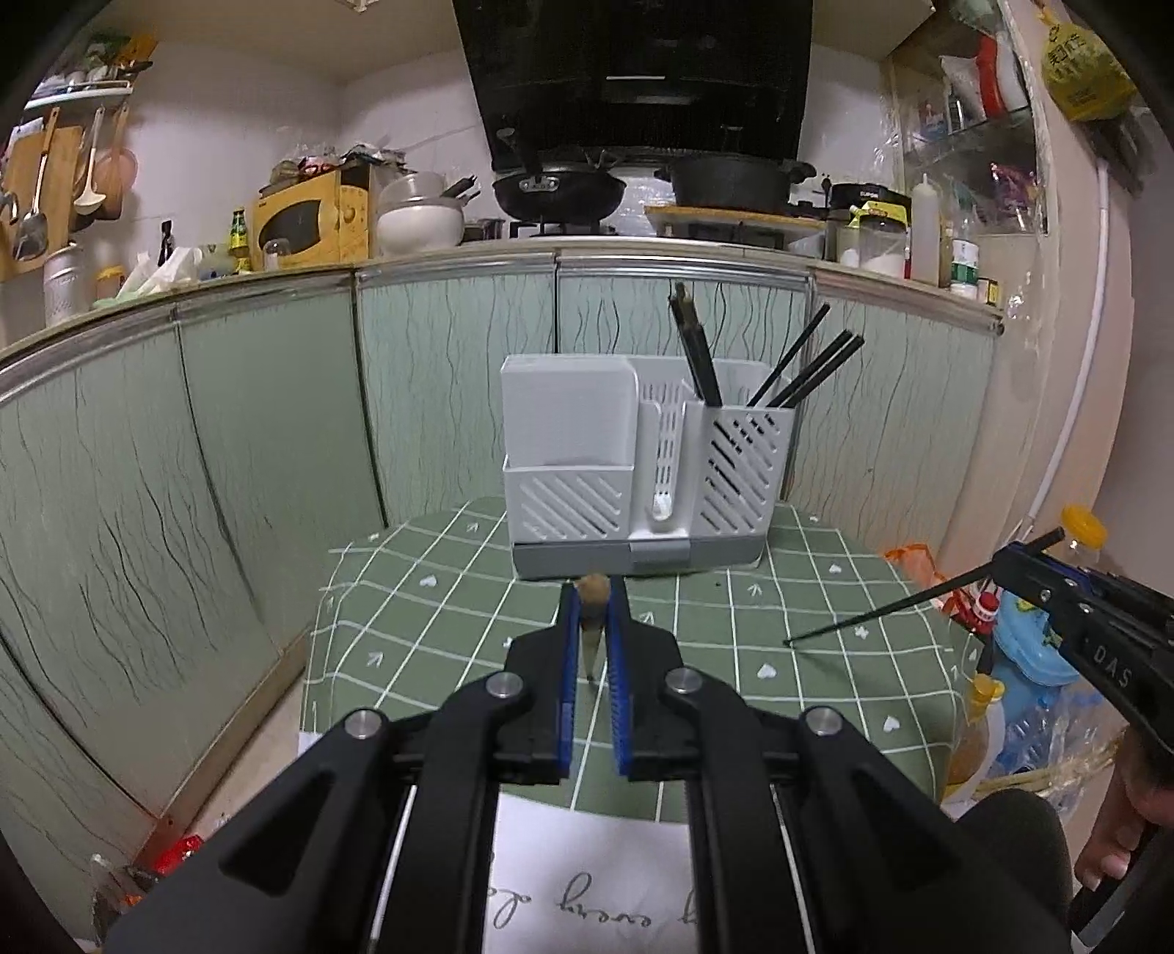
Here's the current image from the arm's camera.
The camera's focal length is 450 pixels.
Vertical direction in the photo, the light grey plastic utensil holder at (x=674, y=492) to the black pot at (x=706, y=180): up.
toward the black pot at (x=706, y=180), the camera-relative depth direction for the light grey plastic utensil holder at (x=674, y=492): farther
